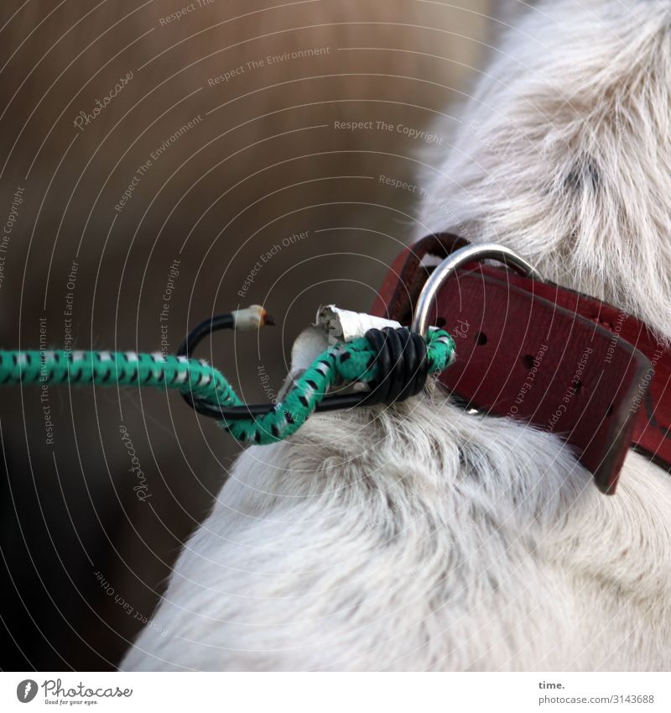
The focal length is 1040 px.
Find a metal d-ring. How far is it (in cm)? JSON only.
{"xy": [454, 266], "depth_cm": 27.2}
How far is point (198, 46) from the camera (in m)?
0.351
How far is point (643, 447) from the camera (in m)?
0.286
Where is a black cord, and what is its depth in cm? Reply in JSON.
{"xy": [383, 390], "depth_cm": 24.9}
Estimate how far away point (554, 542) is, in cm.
26.0
